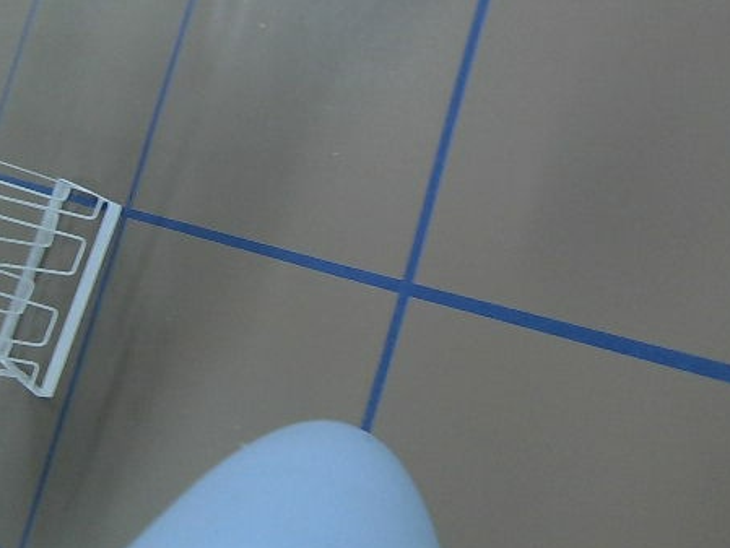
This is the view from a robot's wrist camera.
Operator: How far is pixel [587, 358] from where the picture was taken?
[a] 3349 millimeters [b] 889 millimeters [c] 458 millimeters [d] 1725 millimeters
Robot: [c]
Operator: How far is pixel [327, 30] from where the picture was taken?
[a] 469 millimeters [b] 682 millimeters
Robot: [b]
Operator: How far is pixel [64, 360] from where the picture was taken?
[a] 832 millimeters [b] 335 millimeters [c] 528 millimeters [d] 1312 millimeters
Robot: [a]
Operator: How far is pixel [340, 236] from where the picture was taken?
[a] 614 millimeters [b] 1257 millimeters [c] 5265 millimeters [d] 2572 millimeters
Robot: [a]
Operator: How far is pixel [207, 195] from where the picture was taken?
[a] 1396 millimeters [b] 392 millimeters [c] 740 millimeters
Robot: [c]
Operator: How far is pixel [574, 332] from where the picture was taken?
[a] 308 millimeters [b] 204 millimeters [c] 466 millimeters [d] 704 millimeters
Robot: [c]
